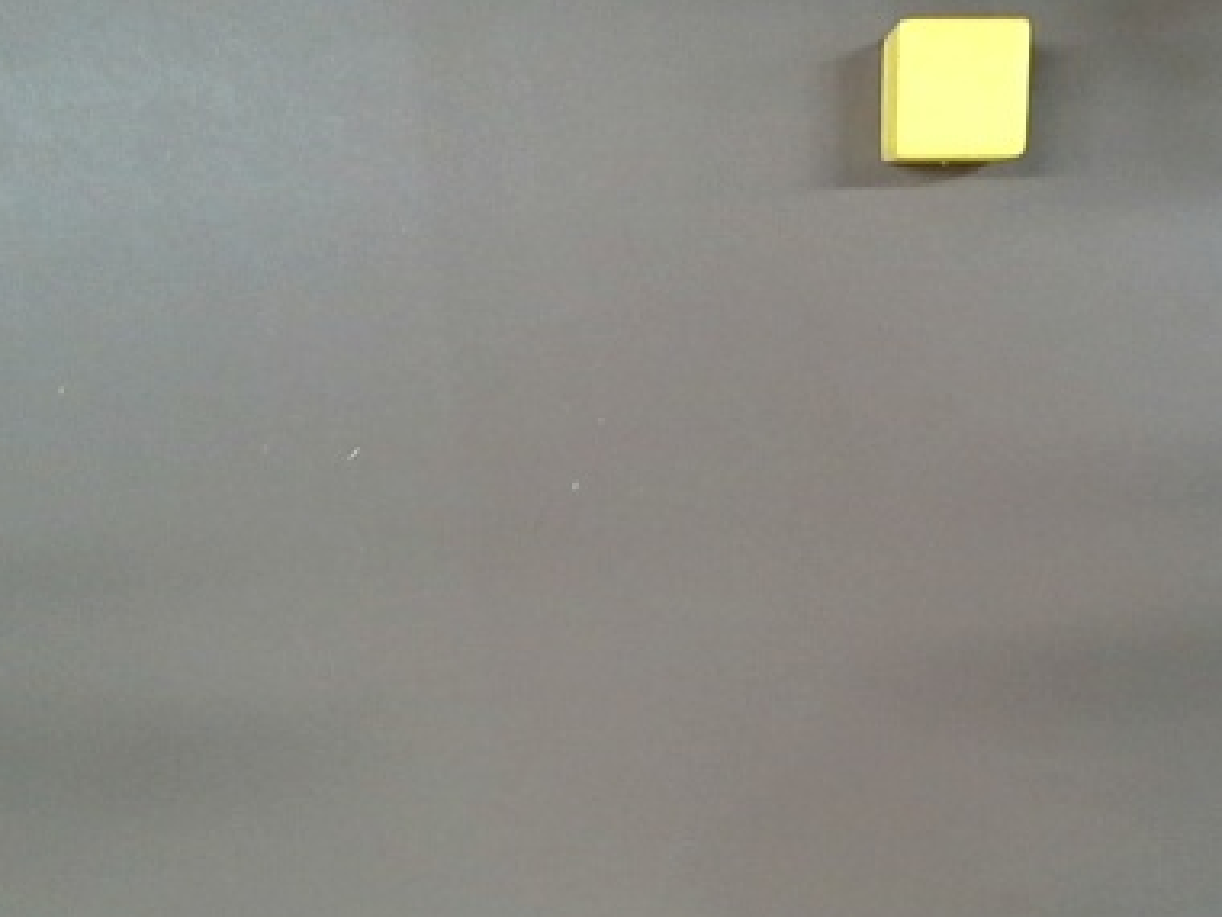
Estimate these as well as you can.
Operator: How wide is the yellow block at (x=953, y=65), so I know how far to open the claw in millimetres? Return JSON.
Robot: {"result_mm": 55}
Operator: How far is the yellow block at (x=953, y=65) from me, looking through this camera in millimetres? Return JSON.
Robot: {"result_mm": 467}
